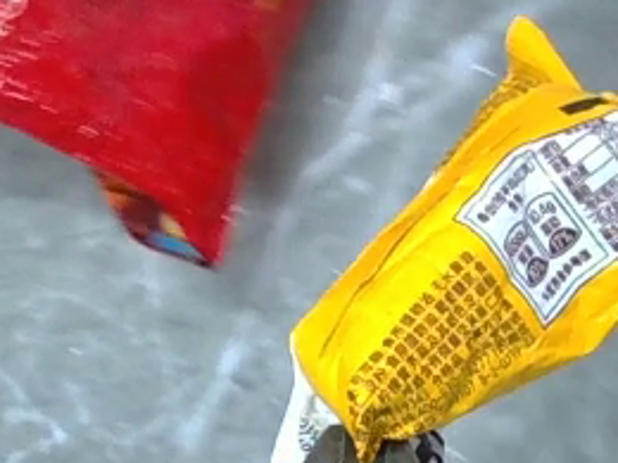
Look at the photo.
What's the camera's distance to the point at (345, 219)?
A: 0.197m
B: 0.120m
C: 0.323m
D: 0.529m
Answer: C
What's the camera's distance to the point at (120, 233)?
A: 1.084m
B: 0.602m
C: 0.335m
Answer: C
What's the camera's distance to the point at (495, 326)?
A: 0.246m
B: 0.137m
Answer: B
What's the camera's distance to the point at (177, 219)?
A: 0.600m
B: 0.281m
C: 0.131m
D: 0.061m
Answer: B
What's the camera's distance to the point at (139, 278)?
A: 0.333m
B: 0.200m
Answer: A
